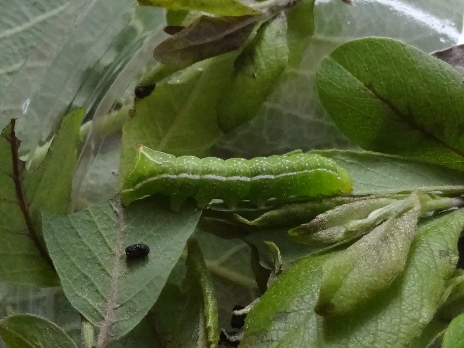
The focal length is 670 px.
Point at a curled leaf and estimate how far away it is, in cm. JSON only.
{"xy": [294, 213], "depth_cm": 10.3}
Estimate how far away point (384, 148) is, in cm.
11.0
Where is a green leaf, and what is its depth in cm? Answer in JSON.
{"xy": [108, 264], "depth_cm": 9.8}
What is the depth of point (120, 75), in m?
0.129
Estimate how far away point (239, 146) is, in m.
0.133
